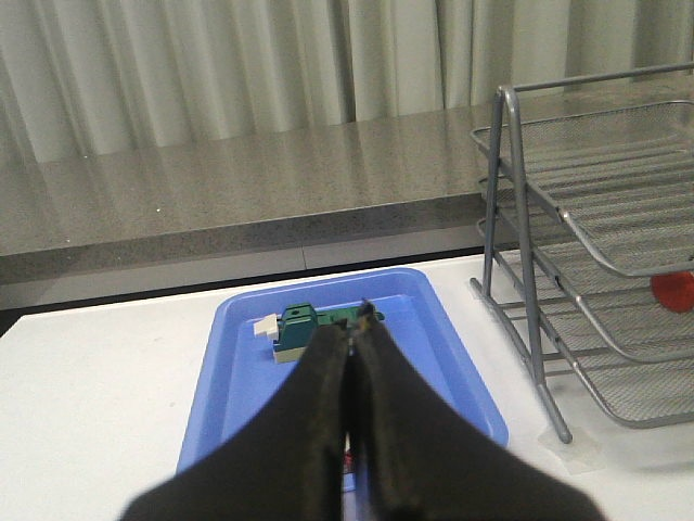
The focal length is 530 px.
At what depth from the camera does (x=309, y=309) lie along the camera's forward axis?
0.584 metres

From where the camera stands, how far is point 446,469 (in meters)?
0.066

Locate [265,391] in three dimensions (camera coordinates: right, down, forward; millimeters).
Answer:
(-84, 157, 540)

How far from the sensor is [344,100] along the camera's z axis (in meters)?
1.279

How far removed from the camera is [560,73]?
126.2 centimetres

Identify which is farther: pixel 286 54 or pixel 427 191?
pixel 286 54

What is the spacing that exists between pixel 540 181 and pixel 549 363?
181 mm

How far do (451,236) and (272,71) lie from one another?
0.689m

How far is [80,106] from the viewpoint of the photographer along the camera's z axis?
1.266 meters

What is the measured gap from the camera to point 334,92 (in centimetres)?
125.6

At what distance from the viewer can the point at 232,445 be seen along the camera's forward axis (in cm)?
7.2

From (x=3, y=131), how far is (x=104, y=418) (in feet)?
3.437

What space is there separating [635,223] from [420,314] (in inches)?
10.18

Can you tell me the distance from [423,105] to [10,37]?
3.109ft

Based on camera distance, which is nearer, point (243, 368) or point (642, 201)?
point (642, 201)

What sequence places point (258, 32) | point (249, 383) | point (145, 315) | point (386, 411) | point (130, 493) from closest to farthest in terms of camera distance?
1. point (386, 411)
2. point (130, 493)
3. point (249, 383)
4. point (145, 315)
5. point (258, 32)

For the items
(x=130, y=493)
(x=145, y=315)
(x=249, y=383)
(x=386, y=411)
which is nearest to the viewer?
(x=386, y=411)

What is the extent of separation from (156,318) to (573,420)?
0.517 m

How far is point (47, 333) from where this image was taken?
2.345 ft

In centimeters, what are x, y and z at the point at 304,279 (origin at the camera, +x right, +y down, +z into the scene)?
(-6.2, 6.1, 75.4)

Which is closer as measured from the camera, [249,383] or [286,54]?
[249,383]

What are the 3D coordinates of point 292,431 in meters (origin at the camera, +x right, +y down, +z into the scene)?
(-0.008, 0.028, 0.075)

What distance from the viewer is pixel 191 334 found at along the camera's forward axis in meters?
0.665
